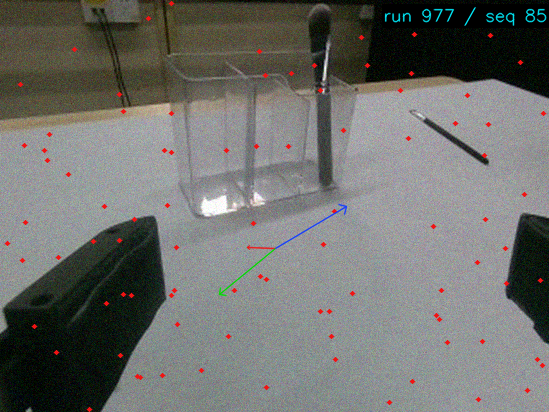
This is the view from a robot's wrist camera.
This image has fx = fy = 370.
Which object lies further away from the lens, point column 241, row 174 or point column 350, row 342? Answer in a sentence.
Point column 241, row 174 is further away.

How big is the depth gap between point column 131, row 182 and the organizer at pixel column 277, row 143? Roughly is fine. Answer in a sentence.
That's about 0.05 m.

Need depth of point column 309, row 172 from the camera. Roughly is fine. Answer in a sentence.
The camera is 0.29 m from point column 309, row 172.

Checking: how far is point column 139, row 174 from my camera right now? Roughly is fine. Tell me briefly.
Approximately 0.32 m.

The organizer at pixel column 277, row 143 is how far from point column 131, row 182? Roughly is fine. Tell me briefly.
Roughly 0.13 m in a straight line.

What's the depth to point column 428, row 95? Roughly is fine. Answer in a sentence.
It's about 0.56 m away.

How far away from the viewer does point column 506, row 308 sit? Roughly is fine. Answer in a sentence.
Point column 506, row 308 sits about 0.22 m away.

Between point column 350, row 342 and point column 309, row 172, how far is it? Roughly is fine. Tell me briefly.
approx 0.14 m

